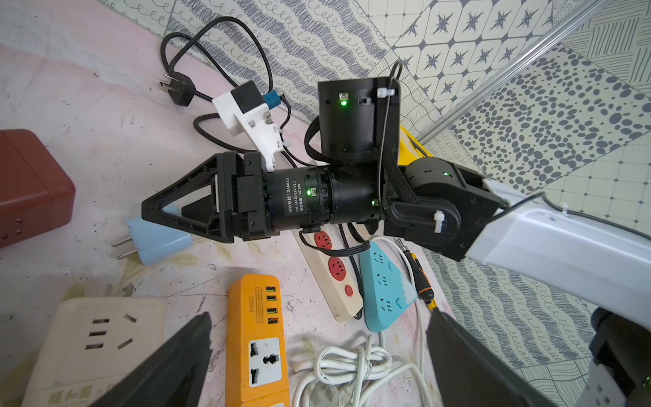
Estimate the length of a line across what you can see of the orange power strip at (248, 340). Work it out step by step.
True span ≈ 5.7 cm
Endpoints: (227, 340), (284, 340)
Span in pixels = 284 - 227 = 57 px
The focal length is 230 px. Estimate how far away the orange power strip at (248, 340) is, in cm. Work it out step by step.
Depth = focal length · true span / span in pixels = 230 · 5.7 / 57 = 23.0 cm
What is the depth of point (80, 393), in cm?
12.0
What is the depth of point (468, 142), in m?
0.777
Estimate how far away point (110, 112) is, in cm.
27.0
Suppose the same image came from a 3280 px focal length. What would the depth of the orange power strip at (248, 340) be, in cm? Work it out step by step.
Depth = focal length · true span / span in pixels = 3280 · 5.7 / 57 = 328.0 cm
